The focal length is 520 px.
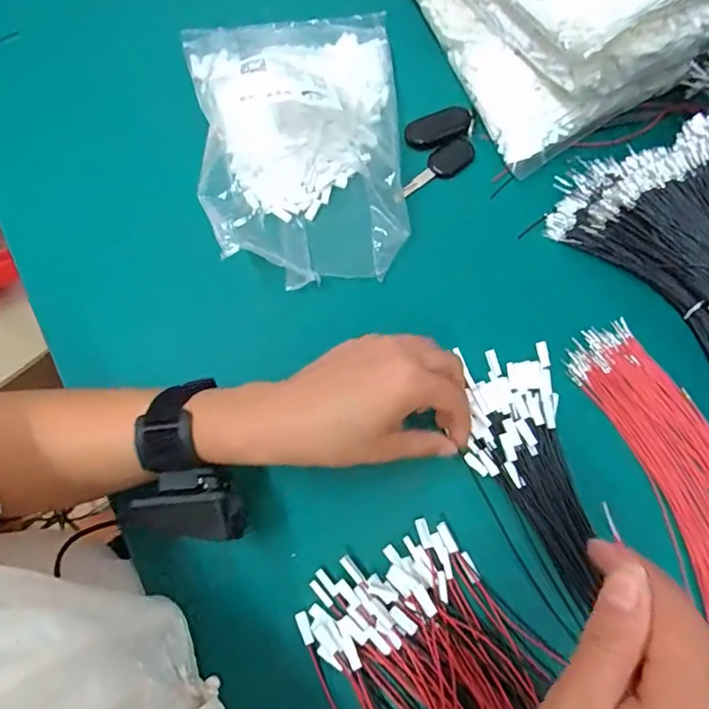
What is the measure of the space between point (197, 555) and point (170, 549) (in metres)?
0.018

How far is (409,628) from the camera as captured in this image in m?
0.330

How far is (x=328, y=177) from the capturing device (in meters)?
0.441

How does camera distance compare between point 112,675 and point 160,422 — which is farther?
point 160,422

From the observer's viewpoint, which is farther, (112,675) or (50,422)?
(50,422)

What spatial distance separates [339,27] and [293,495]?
408 mm

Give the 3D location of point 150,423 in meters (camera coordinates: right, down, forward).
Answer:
(-0.117, 0.040, 0.297)

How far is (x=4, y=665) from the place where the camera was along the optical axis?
0.632ft

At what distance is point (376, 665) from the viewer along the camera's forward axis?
1.072 feet

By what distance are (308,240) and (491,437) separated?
0.707 feet

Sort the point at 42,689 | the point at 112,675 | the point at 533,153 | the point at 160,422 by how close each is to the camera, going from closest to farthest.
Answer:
the point at 42,689 → the point at 112,675 → the point at 160,422 → the point at 533,153

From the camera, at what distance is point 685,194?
0.352m

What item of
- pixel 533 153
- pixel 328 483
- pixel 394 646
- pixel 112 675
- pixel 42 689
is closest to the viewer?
pixel 42 689

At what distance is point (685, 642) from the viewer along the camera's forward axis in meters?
0.183

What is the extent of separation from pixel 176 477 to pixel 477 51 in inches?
16.23

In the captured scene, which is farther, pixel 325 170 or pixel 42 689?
pixel 325 170

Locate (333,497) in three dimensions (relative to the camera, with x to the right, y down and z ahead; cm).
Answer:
(-1.5, 10.3, 37.1)

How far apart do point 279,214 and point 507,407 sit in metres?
0.241

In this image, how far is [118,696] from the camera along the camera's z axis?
218 mm

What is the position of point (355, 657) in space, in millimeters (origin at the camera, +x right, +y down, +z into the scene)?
(1, 191, 328)

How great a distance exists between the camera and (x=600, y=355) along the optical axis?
1.266 ft

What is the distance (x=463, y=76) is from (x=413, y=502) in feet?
1.177

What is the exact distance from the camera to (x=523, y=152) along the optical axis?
0.429m
